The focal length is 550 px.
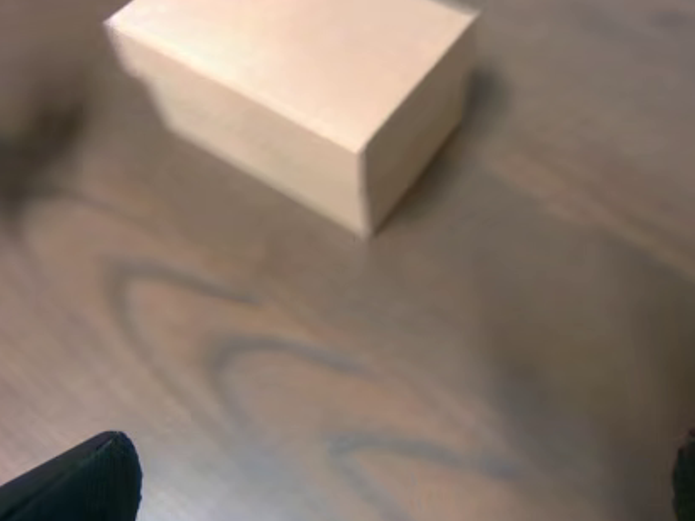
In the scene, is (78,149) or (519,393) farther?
(78,149)

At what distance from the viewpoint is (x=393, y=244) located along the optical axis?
0.388 m

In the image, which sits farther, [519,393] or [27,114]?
[27,114]

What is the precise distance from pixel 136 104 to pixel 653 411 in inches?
17.67

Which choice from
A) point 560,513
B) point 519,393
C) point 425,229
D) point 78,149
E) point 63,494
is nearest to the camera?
point 63,494

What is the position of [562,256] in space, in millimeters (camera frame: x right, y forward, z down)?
(151, 372, -3)

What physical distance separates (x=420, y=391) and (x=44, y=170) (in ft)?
1.089

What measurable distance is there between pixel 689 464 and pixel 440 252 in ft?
0.983

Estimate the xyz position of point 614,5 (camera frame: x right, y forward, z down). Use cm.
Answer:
(24.7, 48.7, -23.6)

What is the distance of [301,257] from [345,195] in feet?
0.203

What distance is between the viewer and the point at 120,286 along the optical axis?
1.282ft

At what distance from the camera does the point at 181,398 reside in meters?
0.350

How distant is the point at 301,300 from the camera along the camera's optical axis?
1.229 feet

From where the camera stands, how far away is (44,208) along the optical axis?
427 millimetres

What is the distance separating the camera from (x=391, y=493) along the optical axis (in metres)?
0.312

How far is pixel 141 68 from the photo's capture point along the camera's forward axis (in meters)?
0.389

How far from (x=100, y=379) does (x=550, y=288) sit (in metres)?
0.299

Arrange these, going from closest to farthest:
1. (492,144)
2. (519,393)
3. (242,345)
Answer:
(519,393)
(242,345)
(492,144)

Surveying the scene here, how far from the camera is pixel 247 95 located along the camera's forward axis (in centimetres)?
33.0

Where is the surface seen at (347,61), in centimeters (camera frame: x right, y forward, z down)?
(0.1, 33.3, -11.9)

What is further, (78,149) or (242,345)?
(78,149)

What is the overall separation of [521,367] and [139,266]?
269mm

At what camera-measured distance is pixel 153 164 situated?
1.440ft
